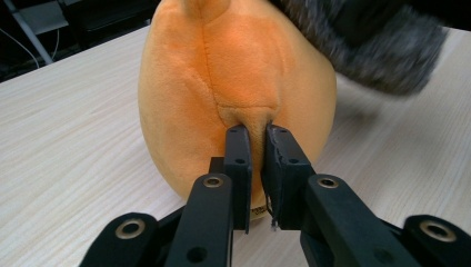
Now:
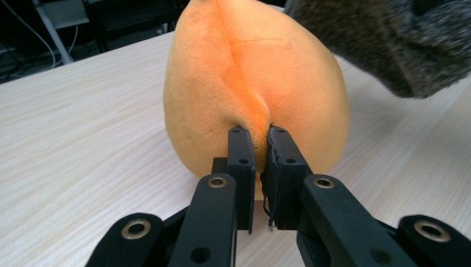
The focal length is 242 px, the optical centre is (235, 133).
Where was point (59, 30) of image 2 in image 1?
[39, 36]
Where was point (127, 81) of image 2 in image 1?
[100, 81]
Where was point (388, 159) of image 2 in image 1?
[367, 138]
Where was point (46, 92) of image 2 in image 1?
[15, 99]
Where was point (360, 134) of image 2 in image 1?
[339, 115]
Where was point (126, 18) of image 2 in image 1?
[106, 17]
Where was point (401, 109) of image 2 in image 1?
hidden
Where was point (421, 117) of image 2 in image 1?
hidden
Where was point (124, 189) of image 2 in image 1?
[97, 192]
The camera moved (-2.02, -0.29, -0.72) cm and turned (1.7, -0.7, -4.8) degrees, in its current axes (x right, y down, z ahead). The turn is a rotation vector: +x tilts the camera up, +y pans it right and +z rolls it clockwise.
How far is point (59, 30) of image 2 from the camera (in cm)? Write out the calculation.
Same point in image 1: (39, 36)
Lens distortion: small
Corrected for the turn = (39, 36) rotated by (-1.7, 0.7, 4.8) degrees = (54, 30)
Shift in x = 54 − 59 = -5 px, too small to triangulate
Estimated depth ≈ 170.5 cm
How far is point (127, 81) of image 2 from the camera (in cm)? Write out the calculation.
Same point in image 1: (100, 81)
Lens distortion: small
Corrected for the turn = (100, 81) rotated by (-1.7, 0.7, 4.8) degrees = (109, 78)
Shift in x = 109 − 127 = -18 px
Pixels from centre = 109 − 235 = -126 px
Depth = (focal length × move right − pixels from centre × move ahead) ÷ shift = (242 × (-2.02) − (-126) × (-0.72)) ÷ (-18) = (-488.84 − 90.72) ÷ (-18) = -579.56 ÷ (-18) = 32.2 cm
